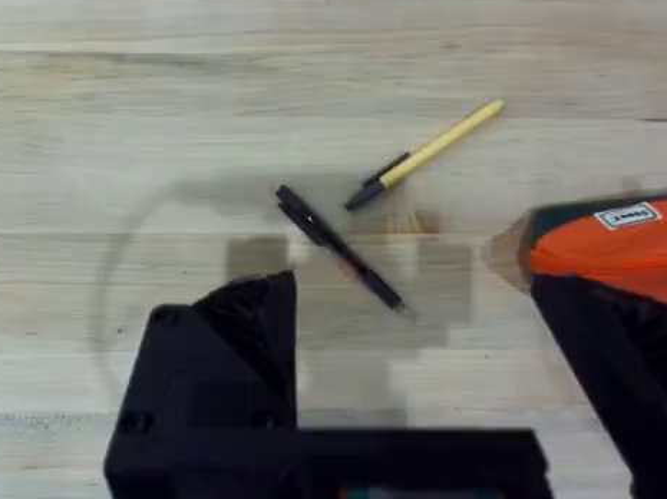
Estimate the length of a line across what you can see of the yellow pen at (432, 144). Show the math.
Real size ≈ 14.2 cm
Edge pixels: (346, 205), (497, 100)
Apparent size = √((497 - 346)² + (205 - 100)²) = 184 px
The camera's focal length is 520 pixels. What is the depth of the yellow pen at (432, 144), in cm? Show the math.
Distance from the camera = focal length · real size / apparent size = 520 · 14.2 / 184 = 40.1 cm
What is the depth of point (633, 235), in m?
0.347
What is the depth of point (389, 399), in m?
0.413
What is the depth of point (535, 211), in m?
0.413
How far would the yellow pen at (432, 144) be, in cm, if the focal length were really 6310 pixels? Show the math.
Distance from the camera = focal length · real size / apparent size = 6310 · 14.2 / 184 = 487.0 cm
